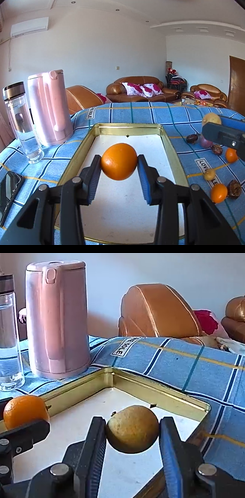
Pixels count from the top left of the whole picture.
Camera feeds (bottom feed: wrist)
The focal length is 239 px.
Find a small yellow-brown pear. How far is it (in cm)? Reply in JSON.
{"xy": [133, 429], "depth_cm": 11.0}
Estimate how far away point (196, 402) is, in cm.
31.7
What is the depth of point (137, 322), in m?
1.620
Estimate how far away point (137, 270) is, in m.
2.384
